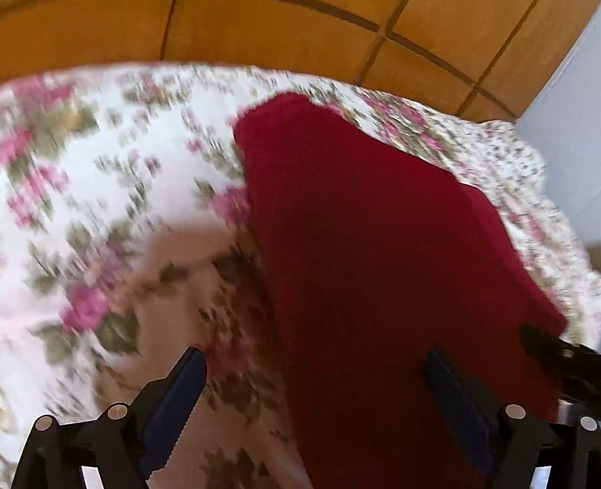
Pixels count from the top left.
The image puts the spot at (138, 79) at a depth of 27.6 cm.
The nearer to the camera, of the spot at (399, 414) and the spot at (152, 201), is the spot at (399, 414).
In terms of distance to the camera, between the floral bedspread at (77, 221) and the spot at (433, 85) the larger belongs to the spot at (433, 85).
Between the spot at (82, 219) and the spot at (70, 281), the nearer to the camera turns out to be the spot at (70, 281).
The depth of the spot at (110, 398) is 10.0 cm.
